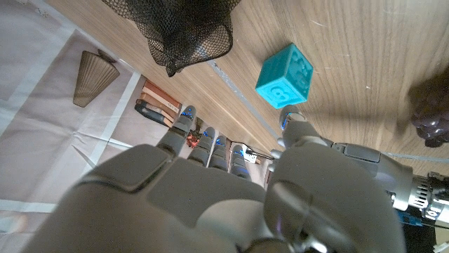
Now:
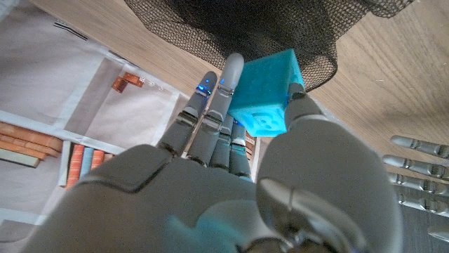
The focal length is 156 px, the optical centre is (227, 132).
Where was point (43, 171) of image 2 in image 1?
out of view
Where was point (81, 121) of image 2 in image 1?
out of view
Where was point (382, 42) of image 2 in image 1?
[267, 27]
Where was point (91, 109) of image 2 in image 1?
out of view
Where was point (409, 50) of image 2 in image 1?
[284, 42]
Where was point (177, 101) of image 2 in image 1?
[69, 38]
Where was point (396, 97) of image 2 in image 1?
hidden
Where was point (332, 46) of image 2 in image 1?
[228, 16]
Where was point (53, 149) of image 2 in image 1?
out of view
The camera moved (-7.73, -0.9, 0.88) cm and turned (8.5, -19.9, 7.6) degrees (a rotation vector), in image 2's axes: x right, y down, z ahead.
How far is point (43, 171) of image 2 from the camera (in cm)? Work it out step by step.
Match in image 1: out of view, so can't triangulate
Depth ≈ 32.2 cm
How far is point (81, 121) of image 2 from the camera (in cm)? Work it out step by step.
Match in image 1: out of view, so can't triangulate
Depth ≈ 35.8 cm
